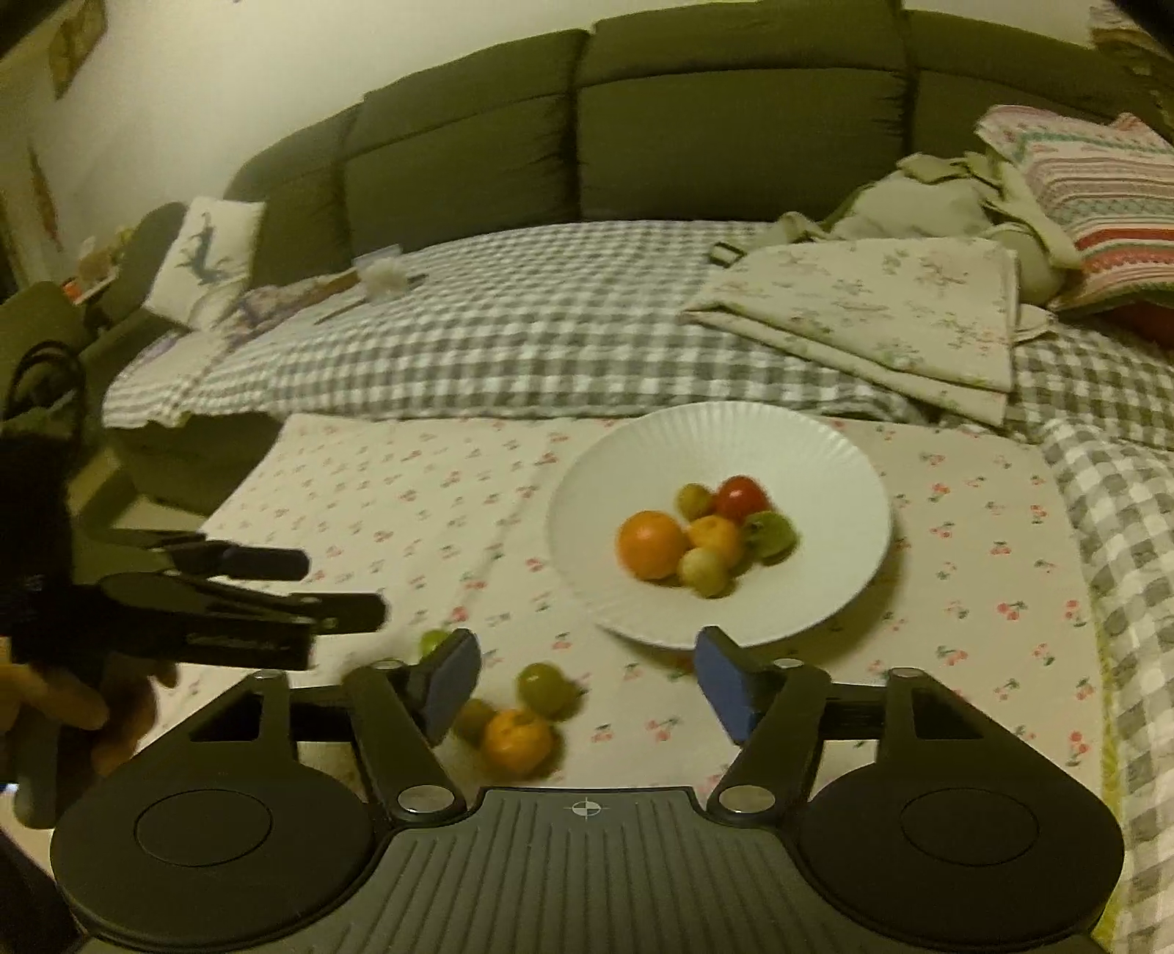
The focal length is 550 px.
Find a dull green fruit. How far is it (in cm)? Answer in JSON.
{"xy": [703, 571], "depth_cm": 29.2}
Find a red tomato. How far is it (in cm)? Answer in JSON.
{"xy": [739, 498], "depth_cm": 32.7}
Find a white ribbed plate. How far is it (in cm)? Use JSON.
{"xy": [813, 472], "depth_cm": 33.9}
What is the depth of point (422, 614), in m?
0.352
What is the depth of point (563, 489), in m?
0.360
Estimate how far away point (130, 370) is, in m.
1.031
